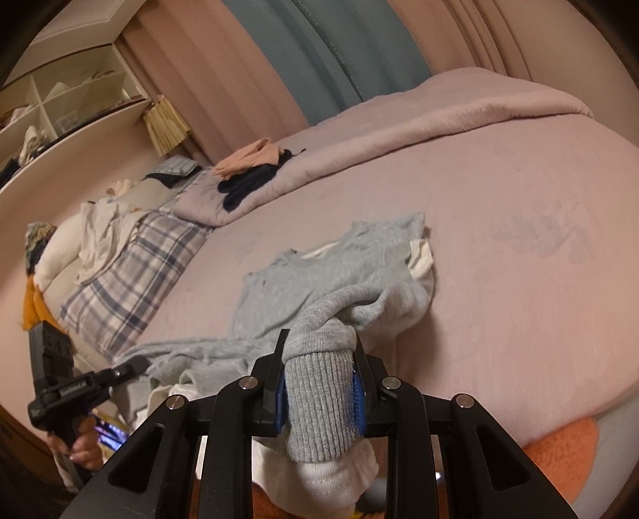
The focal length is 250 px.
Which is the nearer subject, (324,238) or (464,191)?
(464,191)

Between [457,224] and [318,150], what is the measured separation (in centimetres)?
60.9

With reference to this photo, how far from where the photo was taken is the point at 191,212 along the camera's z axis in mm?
975

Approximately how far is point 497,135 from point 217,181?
116.8cm

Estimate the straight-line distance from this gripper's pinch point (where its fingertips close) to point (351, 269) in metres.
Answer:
0.218

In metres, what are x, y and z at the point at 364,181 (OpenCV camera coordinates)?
(0.114, -0.237, 0.593)

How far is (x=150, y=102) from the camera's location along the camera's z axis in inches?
45.21

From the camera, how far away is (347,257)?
371mm

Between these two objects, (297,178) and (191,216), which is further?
(191,216)

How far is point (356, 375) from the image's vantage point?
0.288 feet

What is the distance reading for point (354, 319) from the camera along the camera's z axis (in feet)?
0.439

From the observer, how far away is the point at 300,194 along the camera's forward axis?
76.5 centimetres

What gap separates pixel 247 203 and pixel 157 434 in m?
0.942

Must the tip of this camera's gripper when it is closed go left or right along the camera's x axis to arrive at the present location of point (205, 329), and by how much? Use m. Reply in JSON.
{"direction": "left", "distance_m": 0.249}

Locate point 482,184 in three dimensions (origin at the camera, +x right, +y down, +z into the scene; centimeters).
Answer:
(29.0, -16.1, 35.0)

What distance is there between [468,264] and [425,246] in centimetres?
6.0

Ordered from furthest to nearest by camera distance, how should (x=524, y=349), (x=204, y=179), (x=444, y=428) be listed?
(x=204, y=179), (x=524, y=349), (x=444, y=428)

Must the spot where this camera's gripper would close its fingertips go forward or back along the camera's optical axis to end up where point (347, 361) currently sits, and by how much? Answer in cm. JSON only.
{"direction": "back", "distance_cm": 3.7}

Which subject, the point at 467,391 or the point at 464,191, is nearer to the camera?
the point at 467,391

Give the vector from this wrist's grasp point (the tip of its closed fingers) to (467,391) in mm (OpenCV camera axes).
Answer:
(129, 67, 42)

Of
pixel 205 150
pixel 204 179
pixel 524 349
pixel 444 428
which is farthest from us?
pixel 205 150

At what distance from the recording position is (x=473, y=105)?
0.473 metres

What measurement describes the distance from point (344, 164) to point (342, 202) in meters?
0.224

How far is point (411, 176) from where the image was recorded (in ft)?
1.622

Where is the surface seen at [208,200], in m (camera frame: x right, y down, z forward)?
(-0.507, -0.334, 0.996)

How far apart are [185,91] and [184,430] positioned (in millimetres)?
1957

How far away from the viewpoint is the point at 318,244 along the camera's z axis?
471 mm
